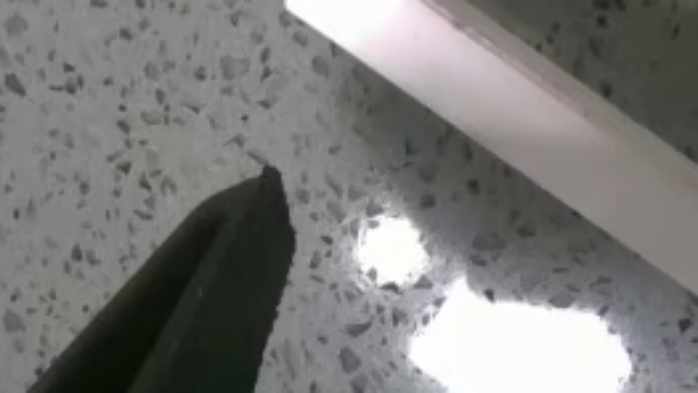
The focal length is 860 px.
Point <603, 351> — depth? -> About 15 centimeters.
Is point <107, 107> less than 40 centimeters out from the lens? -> Yes
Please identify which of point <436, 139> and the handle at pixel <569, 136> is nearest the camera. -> The handle at pixel <569, 136> is closest.
